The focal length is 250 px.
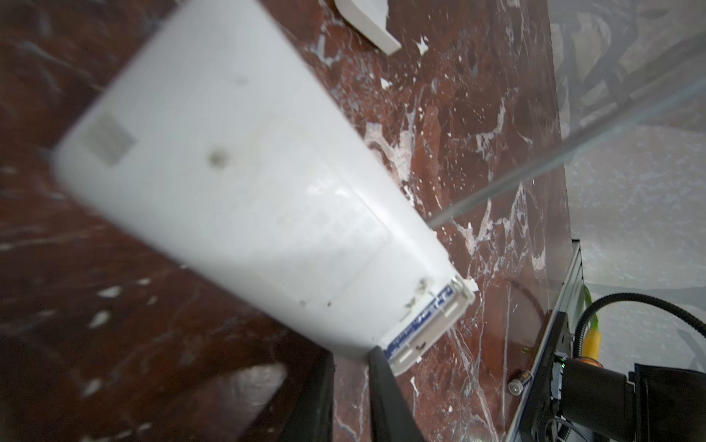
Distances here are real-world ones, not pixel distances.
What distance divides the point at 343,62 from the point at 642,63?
0.55m

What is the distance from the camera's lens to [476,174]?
201 mm

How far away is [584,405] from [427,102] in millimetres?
346

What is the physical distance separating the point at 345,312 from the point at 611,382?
354mm

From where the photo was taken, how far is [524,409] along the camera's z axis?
0.833 ft

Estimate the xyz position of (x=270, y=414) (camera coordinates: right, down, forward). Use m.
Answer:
(-0.028, 0.063, 0.086)

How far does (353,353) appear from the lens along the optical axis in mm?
92

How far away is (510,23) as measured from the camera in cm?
26.9

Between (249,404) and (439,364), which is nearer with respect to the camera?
(249,404)

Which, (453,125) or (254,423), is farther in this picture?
(453,125)

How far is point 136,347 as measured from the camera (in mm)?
64

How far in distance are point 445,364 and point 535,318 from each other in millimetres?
208

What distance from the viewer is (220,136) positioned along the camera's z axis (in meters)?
0.06

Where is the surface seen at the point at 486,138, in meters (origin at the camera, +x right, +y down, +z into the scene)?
(0.117, -0.067, 0.216)

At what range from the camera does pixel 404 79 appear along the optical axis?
14.2 cm

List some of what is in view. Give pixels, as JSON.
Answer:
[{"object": "white remote", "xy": [229, 172]}]

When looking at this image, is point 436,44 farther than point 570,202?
No

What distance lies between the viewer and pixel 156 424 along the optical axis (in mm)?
66
